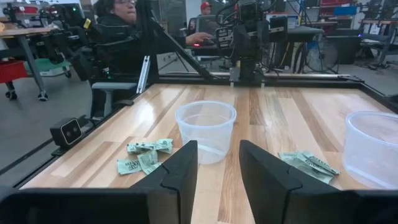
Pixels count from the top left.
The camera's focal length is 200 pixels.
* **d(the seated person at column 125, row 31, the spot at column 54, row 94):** 2.78m
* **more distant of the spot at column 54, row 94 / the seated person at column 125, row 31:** the spot at column 54, row 94
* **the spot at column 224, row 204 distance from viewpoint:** 0.28m
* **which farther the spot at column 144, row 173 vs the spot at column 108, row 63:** the spot at column 108, row 63
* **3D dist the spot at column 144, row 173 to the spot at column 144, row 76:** 0.48m
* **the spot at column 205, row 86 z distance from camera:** 0.75m
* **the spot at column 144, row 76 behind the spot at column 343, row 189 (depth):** 0.45m
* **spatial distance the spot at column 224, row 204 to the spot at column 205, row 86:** 0.52m
